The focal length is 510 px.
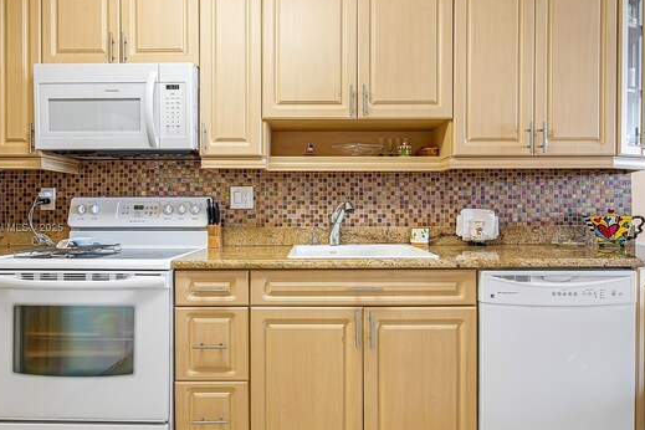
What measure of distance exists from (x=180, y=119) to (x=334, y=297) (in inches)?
38.9

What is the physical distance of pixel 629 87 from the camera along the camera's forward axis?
2.29 metres

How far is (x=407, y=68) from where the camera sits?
2210 millimetres

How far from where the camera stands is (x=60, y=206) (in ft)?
8.17

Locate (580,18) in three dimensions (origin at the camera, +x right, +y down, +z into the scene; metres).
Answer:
(1.10, -0.84, 2.24)

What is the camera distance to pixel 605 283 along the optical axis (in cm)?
191

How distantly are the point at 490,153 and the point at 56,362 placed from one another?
6.32 ft

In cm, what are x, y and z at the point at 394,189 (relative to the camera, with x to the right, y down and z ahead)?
(36, -13, 255)

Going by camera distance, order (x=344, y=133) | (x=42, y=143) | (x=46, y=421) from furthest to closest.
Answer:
1. (x=344, y=133)
2. (x=42, y=143)
3. (x=46, y=421)

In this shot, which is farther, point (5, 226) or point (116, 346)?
point (5, 226)

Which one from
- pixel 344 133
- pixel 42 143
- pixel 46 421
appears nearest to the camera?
pixel 46 421

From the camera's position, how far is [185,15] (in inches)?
86.2

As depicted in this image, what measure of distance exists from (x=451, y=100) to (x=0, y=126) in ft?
6.49

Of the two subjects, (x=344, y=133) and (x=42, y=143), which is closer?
(x=42, y=143)

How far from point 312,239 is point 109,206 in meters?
1.00

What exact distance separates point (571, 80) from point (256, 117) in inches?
53.5

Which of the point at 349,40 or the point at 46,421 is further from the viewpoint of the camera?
the point at 349,40

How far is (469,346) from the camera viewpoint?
6.28 feet

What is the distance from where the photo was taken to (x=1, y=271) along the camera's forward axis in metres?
1.81

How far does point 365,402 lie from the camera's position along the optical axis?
1.91m

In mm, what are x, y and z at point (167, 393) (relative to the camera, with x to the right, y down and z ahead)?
(-574, 659, 1832)

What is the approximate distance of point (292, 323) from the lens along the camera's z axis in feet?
6.23

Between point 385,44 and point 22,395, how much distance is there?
2.00 meters
